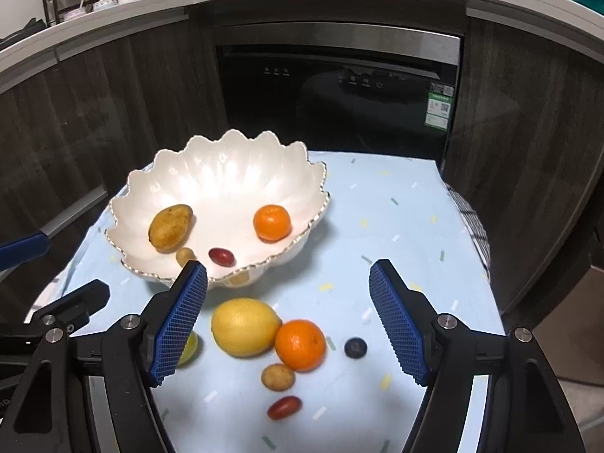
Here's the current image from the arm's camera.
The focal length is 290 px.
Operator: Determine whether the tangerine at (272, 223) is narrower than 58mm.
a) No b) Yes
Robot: b) Yes
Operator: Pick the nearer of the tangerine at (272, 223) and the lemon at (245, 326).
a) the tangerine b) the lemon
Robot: b) the lemon
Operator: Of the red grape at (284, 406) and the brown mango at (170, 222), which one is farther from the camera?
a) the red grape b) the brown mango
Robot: b) the brown mango
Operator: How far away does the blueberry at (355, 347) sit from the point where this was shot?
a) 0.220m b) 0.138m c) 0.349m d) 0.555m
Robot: a) 0.220m
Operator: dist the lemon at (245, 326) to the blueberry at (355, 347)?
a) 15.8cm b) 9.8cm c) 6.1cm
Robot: b) 9.8cm
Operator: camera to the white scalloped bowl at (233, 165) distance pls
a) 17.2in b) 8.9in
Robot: a) 17.2in
